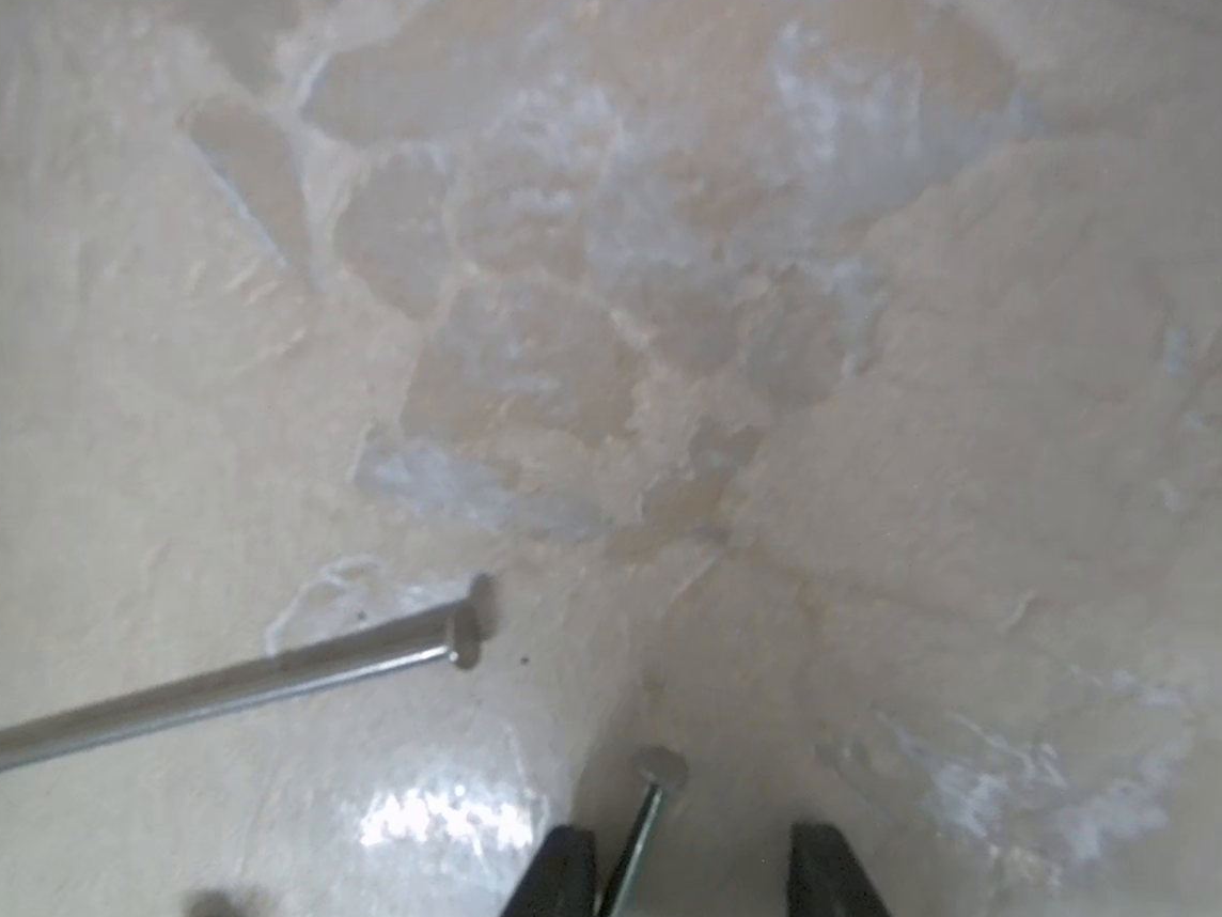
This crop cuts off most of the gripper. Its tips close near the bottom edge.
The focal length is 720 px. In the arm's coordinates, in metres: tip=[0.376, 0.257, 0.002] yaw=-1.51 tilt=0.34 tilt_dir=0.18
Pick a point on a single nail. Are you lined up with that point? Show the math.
Single nail: pixel (645, 820)
Where the gripper would land: (694, 857)
Error right in the image: about -0.007 m
Error up in the image: about 0.005 m
Image right, in the arm's axes = (cos(yaw), sin(yaw)) = (cos(-1.51), sin(-1.51)) = (0.061, -0.998)
Image up, in the arm's axes = (-sin(yaw), cos(yaw)) = (0.998, 0.061)
Move = error right * image right + error up * image up = -0.007 * (0.061, -0.998) + 0.005 * (0.998, 0.061) = (0.005, 0.007) m
Goal = tip + move = (0.376, 0.257) + (0.005, 0.007) = (0.381, 0.264) m
Distance to move = sqrt(0.005^2 + 0.007^2) = 0.009 m
Lined up (within 0.02 m)? 0.009 < 0.02, so yes
